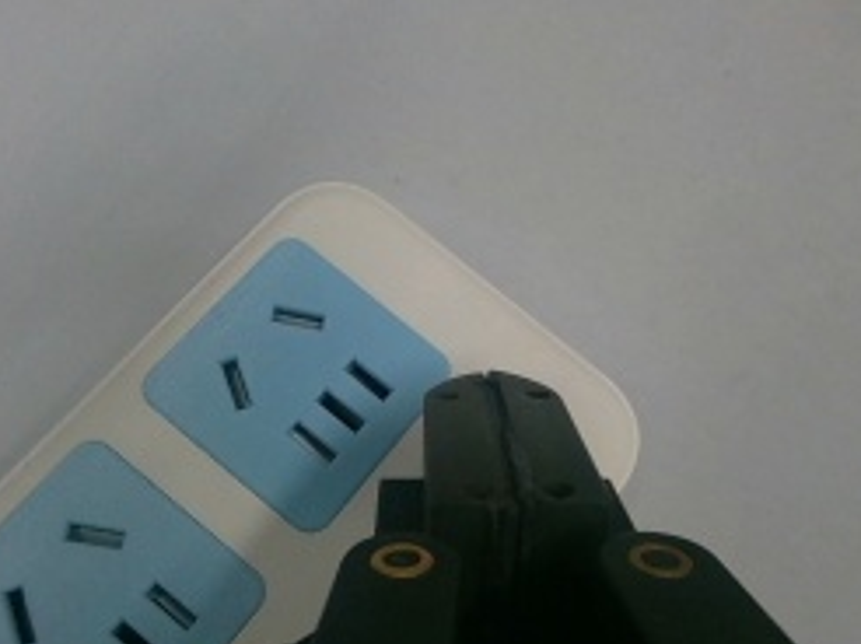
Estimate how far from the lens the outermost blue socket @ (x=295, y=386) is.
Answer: 114mm.
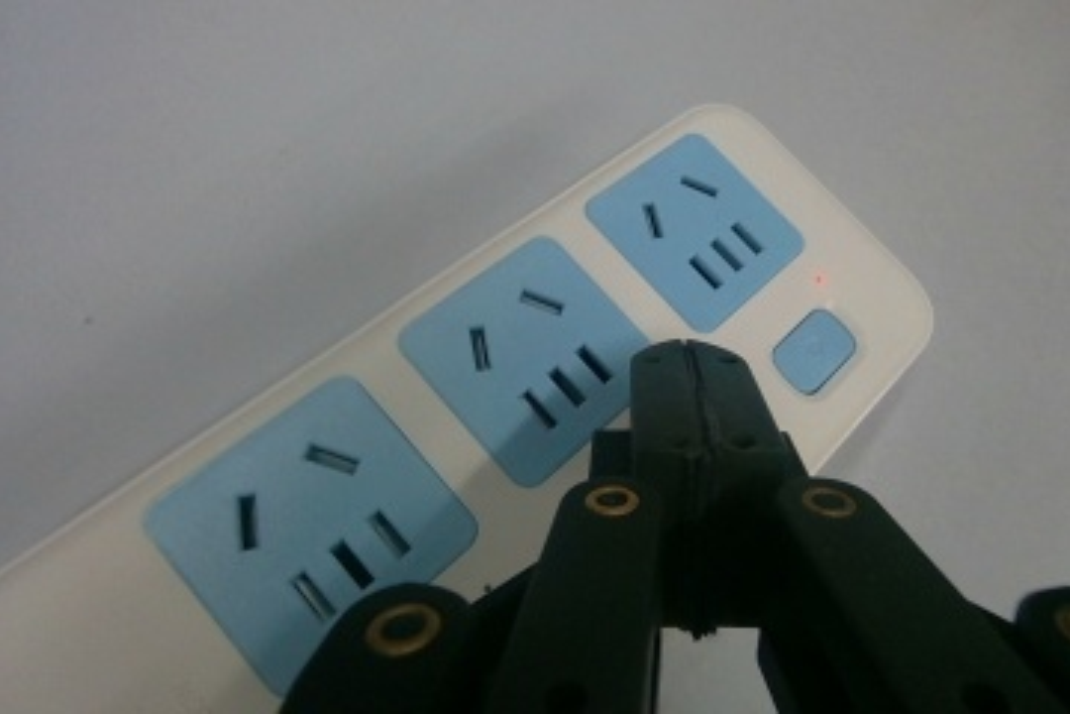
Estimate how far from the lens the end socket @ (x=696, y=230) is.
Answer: 127mm.
